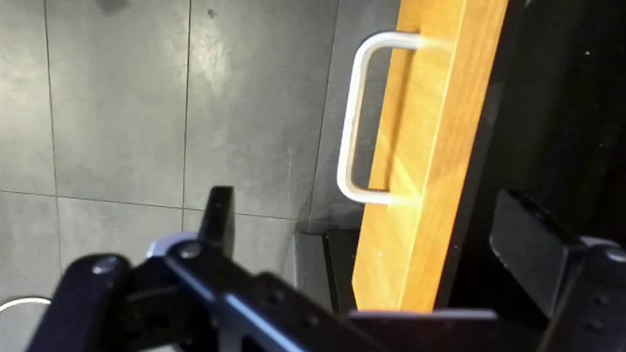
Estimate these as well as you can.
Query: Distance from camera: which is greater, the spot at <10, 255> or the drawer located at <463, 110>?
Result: Of the pair the spot at <10, 255> and the drawer located at <463, 110>, the one farther out is the spot at <10, 255>.
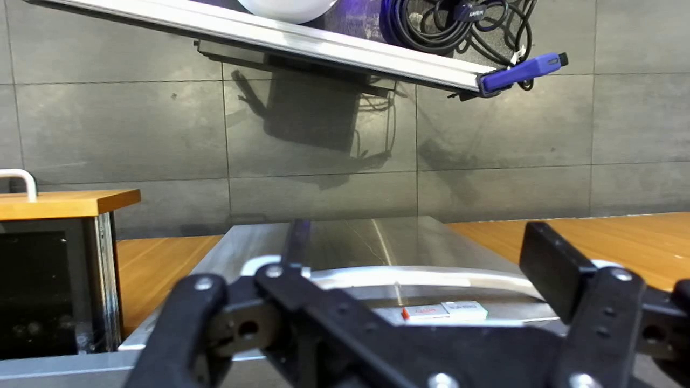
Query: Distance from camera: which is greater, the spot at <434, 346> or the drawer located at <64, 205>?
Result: Of the pair the spot at <434, 346> and the drawer located at <64, 205>, the one farther out is the drawer located at <64, 205>.
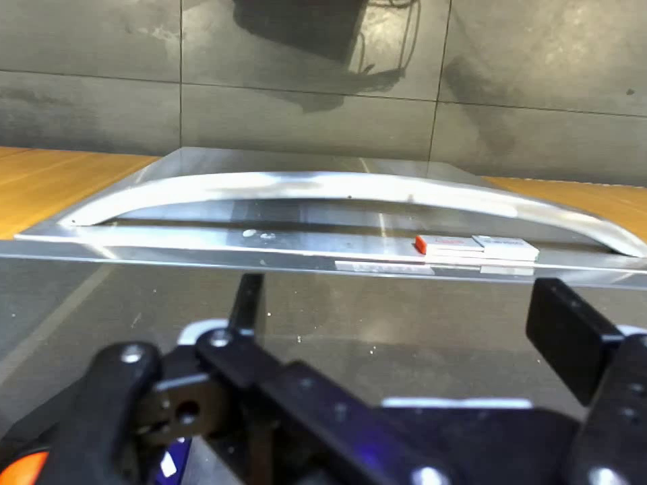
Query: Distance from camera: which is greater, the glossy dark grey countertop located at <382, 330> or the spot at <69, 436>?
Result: Of the pair the glossy dark grey countertop located at <382, 330> and the spot at <69, 436>, the one farther out is the glossy dark grey countertop located at <382, 330>.
